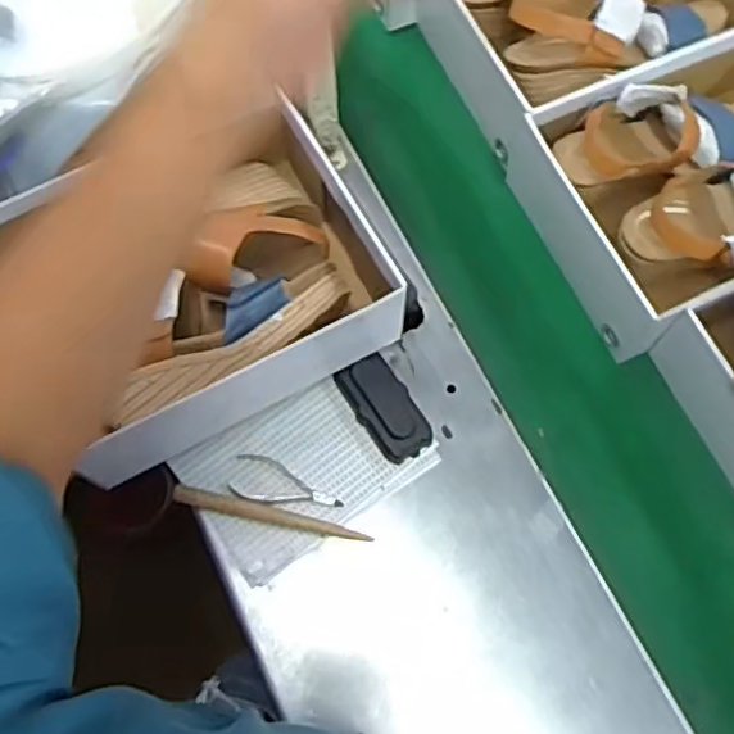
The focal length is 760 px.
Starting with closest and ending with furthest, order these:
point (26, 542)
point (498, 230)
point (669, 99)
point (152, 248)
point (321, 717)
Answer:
1. point (26, 542)
2. point (152, 248)
3. point (321, 717)
4. point (669, 99)
5. point (498, 230)

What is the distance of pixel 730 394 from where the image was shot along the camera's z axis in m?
0.638

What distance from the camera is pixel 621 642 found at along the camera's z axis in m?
0.638

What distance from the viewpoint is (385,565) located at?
26.09 inches

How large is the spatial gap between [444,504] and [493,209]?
0.324 meters

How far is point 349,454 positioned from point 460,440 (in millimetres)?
103

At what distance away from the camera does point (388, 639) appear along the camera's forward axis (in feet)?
2.111

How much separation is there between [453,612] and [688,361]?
30.6cm

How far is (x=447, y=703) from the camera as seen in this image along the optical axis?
0.627 m

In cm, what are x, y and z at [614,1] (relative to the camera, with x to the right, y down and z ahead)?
(23.9, -35.4, 73.5)

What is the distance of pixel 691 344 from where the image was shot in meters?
0.663

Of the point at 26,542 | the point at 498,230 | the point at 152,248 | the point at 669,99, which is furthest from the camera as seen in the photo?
the point at 498,230

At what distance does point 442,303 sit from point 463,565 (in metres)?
0.254

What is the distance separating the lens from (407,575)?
66.1 cm

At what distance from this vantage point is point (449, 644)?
2.113ft

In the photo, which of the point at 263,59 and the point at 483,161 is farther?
the point at 483,161

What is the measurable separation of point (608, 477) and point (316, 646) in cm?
30.6

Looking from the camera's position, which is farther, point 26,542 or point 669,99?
point 669,99

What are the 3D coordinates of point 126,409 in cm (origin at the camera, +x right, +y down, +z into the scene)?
(-20.0, 3.6, 63.0)

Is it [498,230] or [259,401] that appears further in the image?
[498,230]

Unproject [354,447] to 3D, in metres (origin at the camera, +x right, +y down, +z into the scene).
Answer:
(-0.011, 0.074, 0.697)

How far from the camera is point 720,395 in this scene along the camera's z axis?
2.144 feet

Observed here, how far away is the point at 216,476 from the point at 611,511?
36.3 cm
